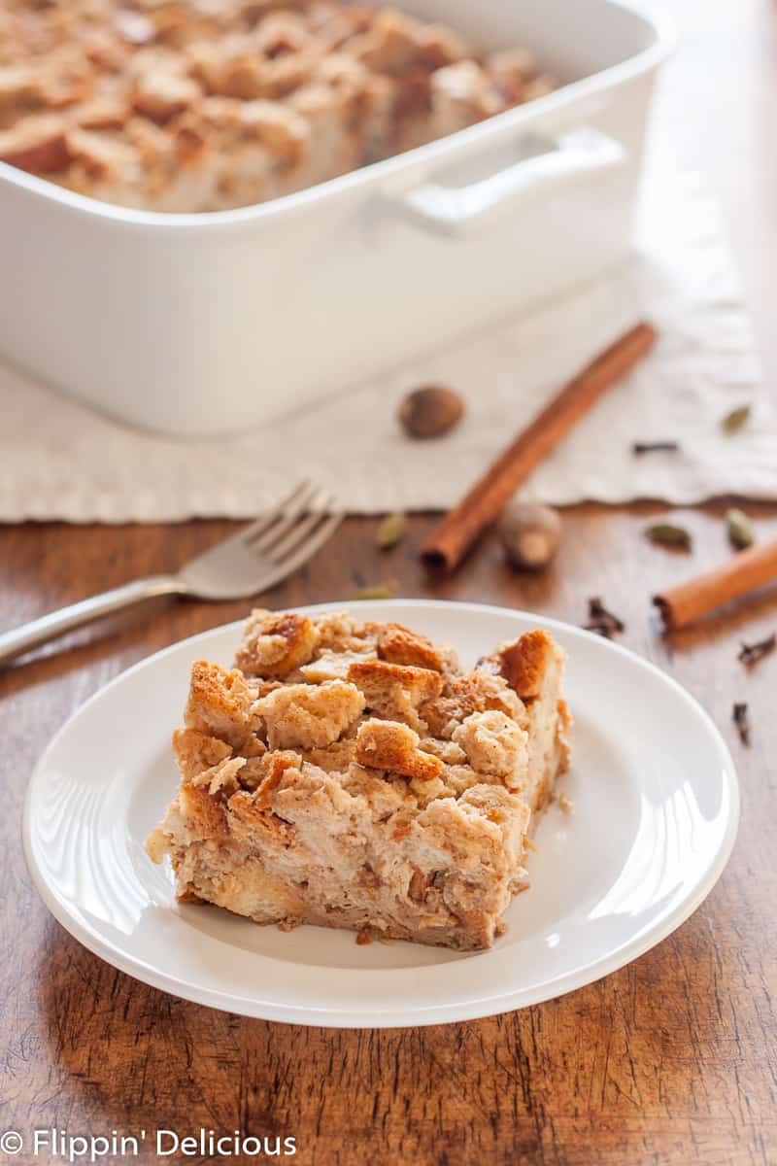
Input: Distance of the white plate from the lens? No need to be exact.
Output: 454 mm
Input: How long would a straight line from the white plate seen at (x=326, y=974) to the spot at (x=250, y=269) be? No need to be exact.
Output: 233 mm
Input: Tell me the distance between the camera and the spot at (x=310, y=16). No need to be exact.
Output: 778 mm
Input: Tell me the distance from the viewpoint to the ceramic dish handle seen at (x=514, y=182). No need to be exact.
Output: 625 mm
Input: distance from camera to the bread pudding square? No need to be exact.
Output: 461 mm
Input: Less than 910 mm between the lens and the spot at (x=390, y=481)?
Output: yes
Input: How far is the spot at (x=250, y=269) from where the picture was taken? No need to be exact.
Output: 611 mm
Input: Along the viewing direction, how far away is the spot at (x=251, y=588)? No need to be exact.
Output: 595 mm
